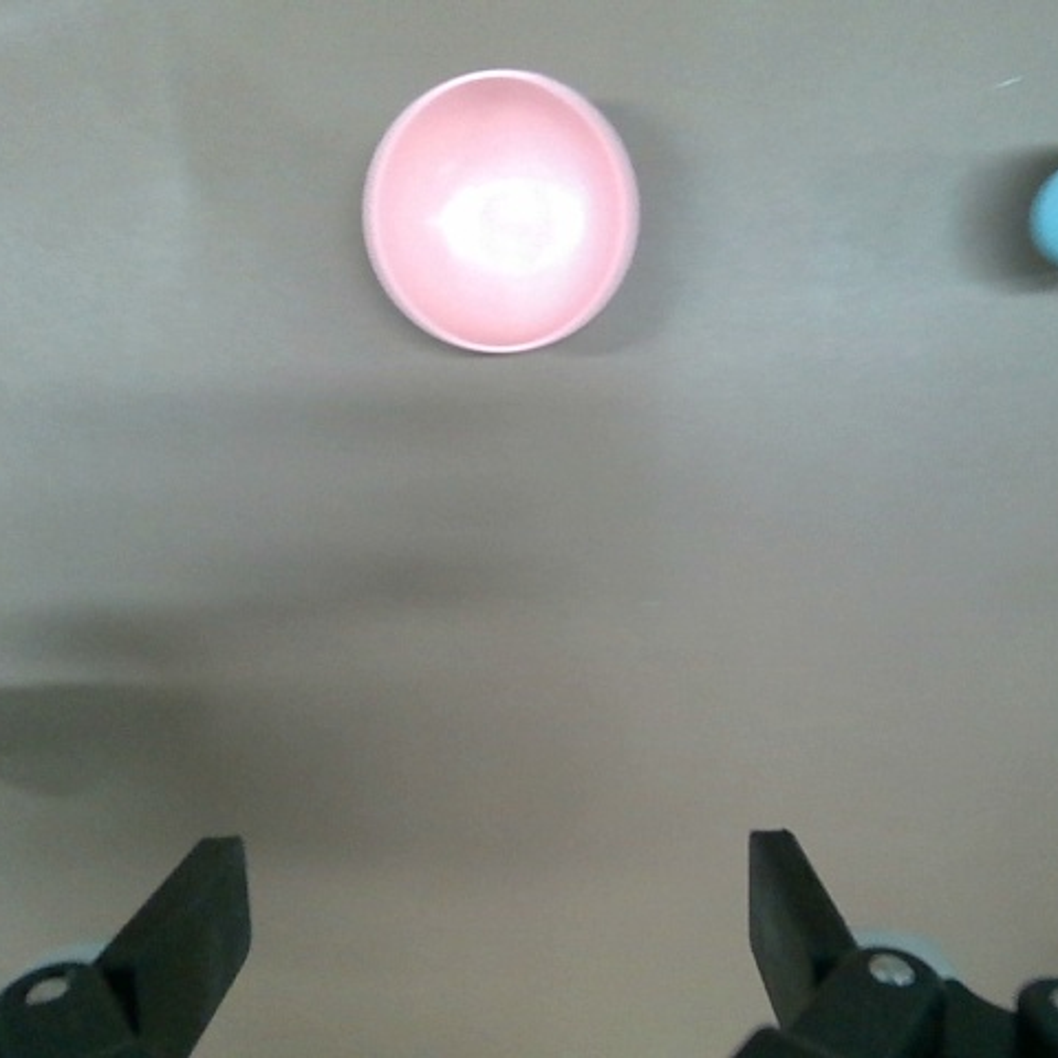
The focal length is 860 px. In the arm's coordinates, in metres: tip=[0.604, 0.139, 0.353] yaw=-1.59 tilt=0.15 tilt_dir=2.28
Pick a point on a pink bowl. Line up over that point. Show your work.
Pink bowl: pixel (501, 181)
Spot straight below the gripper: (598, 506)
Offset right in the picture ≈ -0.051 m
Offset up in the picture ≈ 0.182 m
Picture right, in the arm's axes = (cos(yaw), sin(yaw)) = (cos(-1.59), sin(-1.59)) = (-0.019, -1.000)
Picture up, in the arm's axes = (-sin(yaw), cos(yaw)) = (1.000, -0.019)
Move = offset right * picture right + offset up * picture up = -0.051 * (-0.019, -1.000) + 0.182 * (1.000, -0.019) = (0.183, 0.048) m
Target = tip + move = (0.604, 0.139) + (0.183, 0.048) = (0.787, 0.187) m
Distance to move = sqrt(0.183^2 + 0.048^2) = 0.189 m
Lined up before the move (within 0.02 m)? 0.189 >= 0.02, so no
